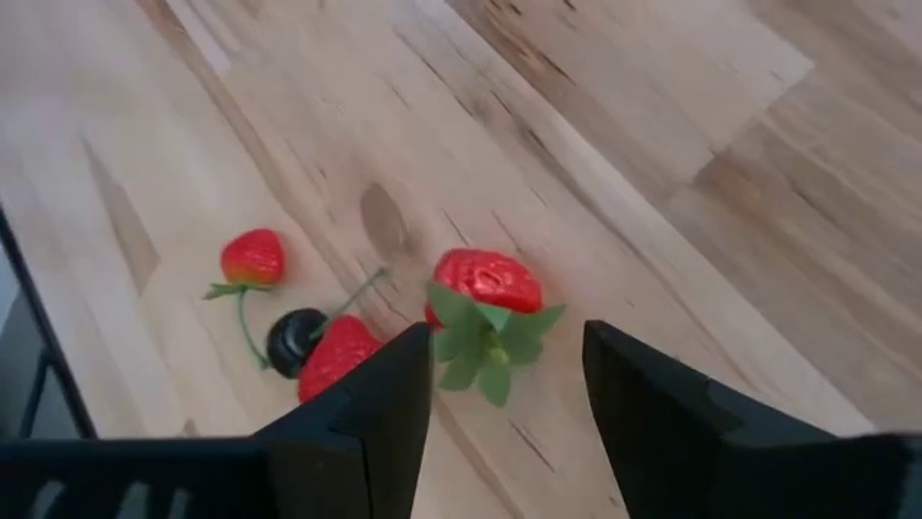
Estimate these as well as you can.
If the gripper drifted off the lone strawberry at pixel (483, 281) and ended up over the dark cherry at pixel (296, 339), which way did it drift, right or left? Left.
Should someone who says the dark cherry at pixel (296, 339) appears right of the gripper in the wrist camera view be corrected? Yes.
